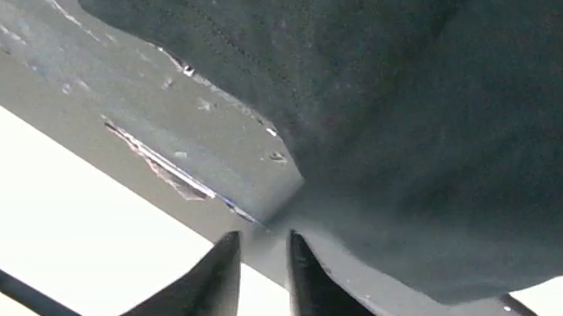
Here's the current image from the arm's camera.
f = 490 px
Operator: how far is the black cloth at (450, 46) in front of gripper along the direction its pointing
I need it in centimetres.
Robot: 3.6 centimetres along the approach axis.
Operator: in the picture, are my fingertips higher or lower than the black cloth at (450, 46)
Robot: In the picture, the fingertips appear lower than the black cloth at (450, 46).
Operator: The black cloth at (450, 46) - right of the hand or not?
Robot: Yes.
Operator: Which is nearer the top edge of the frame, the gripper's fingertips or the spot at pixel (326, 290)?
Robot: The gripper's fingertips are nearer the top of the frame than the spot at pixel (326, 290).
